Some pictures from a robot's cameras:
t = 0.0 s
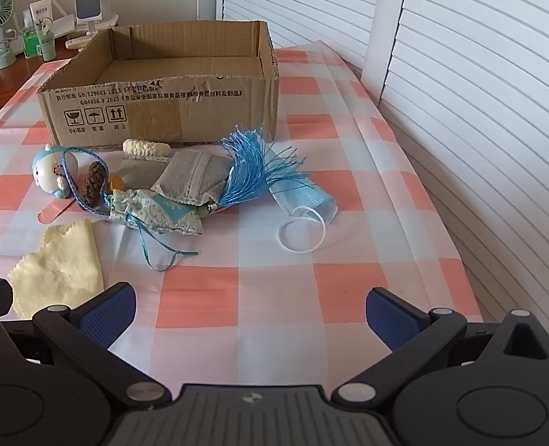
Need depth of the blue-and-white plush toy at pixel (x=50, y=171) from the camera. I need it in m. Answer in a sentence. It's roughly 0.269 metres from the lens.
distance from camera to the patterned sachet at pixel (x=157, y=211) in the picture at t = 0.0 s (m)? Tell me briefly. 0.255 metres.
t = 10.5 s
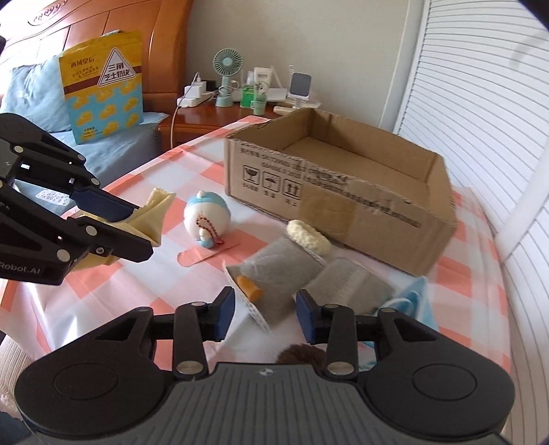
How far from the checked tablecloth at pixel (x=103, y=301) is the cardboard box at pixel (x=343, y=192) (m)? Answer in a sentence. That's roughly 0.232 metres.
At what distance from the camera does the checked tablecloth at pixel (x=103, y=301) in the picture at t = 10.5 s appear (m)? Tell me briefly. Looks like 0.180 metres.
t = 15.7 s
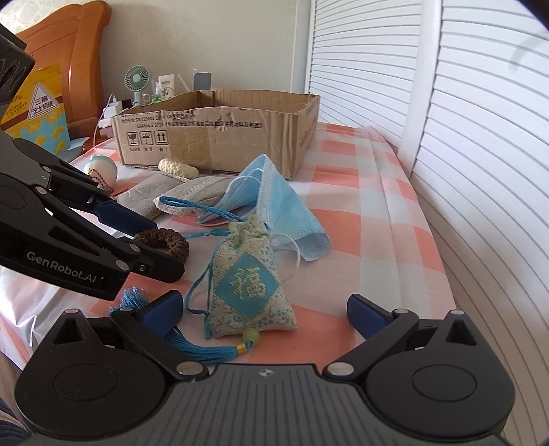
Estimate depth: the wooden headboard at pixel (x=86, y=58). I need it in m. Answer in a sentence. It's 0.574 metres away.
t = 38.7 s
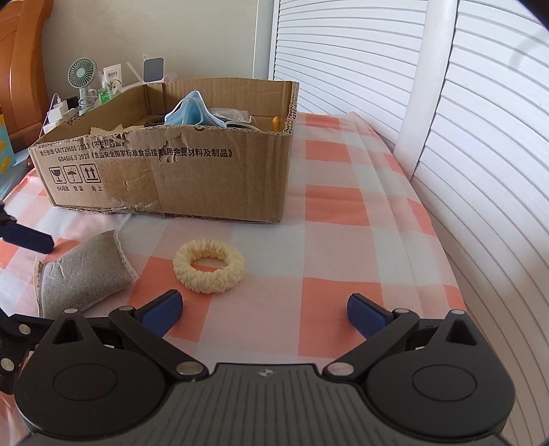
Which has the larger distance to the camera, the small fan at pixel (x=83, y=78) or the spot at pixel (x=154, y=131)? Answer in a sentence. The small fan at pixel (x=83, y=78) is farther.
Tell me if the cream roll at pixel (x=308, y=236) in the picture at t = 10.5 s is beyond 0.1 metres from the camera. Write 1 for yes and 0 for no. 1
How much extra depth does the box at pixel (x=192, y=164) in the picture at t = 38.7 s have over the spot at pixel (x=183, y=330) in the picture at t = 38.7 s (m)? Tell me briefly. Around 0.028 metres, I think.
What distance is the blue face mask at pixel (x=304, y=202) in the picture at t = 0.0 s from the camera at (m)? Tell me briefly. Roughly 0.286 metres from the viewpoint.
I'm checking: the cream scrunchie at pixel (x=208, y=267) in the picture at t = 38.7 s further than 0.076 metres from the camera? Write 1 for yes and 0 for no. 1
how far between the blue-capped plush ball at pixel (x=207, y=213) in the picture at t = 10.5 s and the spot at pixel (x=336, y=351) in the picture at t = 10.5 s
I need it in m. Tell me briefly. Around 0.175 metres, point to point.
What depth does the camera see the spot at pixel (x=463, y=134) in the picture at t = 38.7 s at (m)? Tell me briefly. Roughly 0.214 metres from the viewpoint.
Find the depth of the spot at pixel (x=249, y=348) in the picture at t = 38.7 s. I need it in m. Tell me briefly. 0.128 metres or so.
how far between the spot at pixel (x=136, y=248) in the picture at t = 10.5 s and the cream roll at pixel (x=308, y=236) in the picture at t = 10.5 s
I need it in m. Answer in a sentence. My estimate is 0.146 metres.
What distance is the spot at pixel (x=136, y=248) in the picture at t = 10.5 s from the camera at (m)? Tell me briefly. 0.140 metres, roughly.
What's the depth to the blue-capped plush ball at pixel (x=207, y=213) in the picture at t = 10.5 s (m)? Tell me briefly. 0.220 metres or so.
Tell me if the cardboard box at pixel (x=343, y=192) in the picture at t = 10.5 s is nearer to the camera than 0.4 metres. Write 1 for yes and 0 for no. 1
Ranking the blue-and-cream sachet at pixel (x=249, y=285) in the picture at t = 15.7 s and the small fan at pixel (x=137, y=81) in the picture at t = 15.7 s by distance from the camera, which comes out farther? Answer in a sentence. The farther one is the small fan.
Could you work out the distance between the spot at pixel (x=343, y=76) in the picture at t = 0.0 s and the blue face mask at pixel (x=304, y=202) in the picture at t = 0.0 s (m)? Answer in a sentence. The distance is about 0.313 metres.
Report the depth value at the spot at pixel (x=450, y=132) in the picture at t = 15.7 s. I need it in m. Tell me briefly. Roughly 0.267 metres.
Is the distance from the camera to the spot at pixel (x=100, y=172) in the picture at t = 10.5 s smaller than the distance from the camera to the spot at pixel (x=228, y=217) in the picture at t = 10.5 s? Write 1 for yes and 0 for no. 0
